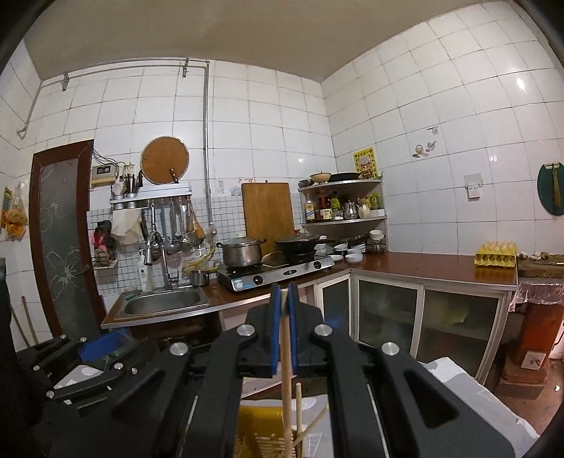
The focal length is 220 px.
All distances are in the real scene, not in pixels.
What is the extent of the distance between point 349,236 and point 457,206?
1070mm

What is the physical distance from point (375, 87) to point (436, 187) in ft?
3.578

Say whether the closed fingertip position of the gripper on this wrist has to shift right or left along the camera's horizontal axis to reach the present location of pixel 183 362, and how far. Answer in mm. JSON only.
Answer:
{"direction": "left", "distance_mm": 36}

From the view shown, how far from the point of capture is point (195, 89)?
56.74 inches

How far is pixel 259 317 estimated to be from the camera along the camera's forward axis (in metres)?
0.092

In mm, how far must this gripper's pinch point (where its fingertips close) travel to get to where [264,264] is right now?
1276

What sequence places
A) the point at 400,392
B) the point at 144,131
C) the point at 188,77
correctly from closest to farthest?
the point at 400,392, the point at 144,131, the point at 188,77

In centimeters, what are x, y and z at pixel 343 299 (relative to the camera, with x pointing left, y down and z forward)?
(-42.3, 47.5, 141.3)

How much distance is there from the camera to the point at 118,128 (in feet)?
3.748

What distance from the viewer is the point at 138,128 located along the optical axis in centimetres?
122.8

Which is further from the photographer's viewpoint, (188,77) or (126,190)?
(188,77)

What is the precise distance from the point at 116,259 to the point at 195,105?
4.315 feet

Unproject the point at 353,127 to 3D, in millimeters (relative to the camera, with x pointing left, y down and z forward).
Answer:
(-704, -1041, 1910)

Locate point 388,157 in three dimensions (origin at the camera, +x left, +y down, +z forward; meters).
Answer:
(-0.916, -0.639, 1.638)

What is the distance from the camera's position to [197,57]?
1405 millimetres

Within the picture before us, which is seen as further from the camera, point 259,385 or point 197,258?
point 197,258

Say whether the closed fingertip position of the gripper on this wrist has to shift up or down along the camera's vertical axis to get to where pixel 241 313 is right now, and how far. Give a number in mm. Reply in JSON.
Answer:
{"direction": "down", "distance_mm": 396}

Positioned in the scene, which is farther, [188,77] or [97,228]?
[188,77]

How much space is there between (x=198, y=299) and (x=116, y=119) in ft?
4.818

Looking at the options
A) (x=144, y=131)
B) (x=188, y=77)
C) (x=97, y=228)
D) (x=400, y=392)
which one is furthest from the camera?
(x=188, y=77)

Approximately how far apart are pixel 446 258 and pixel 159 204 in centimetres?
202.0

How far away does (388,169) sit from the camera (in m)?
1.667

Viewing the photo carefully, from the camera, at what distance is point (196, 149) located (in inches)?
58.05

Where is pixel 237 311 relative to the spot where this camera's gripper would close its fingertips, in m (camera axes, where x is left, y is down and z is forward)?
(0.236, 0.377, 0.927)

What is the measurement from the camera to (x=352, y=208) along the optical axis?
69.00 inches

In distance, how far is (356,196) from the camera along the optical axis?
74.20 inches

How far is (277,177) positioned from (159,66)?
1.528 m
